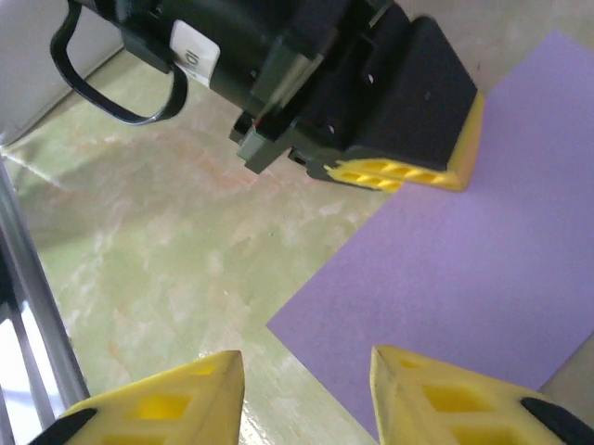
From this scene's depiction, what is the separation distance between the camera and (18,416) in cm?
22.8

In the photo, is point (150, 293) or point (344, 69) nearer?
point (344, 69)

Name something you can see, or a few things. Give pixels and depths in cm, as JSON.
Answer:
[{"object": "white label", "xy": [193, 56], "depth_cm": 11.9}]

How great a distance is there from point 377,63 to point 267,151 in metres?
0.052

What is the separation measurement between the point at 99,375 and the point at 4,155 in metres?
0.292

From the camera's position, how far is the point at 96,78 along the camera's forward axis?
14.65 inches

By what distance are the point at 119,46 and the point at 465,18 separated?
12.95 inches

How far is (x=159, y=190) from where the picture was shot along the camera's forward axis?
0.887 feet

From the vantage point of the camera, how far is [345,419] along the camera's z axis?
0.542ft

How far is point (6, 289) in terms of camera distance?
0.927 feet

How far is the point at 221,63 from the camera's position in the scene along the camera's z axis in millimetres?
118

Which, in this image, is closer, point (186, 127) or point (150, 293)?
point (150, 293)

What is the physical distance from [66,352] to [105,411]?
0.218 m

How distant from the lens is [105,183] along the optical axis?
0.296m

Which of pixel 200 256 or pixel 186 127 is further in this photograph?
pixel 186 127

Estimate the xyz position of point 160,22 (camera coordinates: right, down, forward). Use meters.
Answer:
(-0.044, -0.064, 0.113)

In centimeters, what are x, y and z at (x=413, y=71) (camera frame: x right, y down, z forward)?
(4.0, -5.3, 12.6)

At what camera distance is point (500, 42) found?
0.722 feet
